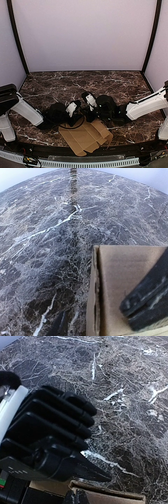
Q: Compare the depth of the spot at pixel (22, 358) and the spot at pixel (116, 437); which is closer to the camera?
A: Between the spot at pixel (116, 437) and the spot at pixel (22, 358), the nearer to the camera turns out to be the spot at pixel (116, 437).
Q: Depth comparison between the spot at pixel (93, 340) and the spot at pixel (43, 439): which is farther?
A: For the spot at pixel (93, 340) versus the spot at pixel (43, 439), the deeper object is the spot at pixel (93, 340).
Q: What distance is the spot at pixel (15, 349) from the camera at?
A: Along the camera's viewing axis, the spot at pixel (15, 349) is 17.4 in out.
Q: From where this photo was taken, how far away is the spot at pixel (98, 385)?
A: The z-distance from the camera to the spot at pixel (98, 385) is 11.3 in.
Q: What depth would a depth sensor at the camera report for the spot at pixel (150, 360)?
A: The range from the camera to the spot at pixel (150, 360) is 11.9 in.
Q: How much is the distance from the spot at pixel (43, 439) to the spot at pixel (98, 385)?
A: The Euclidean distance from the spot at pixel (43, 439) to the spot at pixel (98, 385) measures 9.7 in.
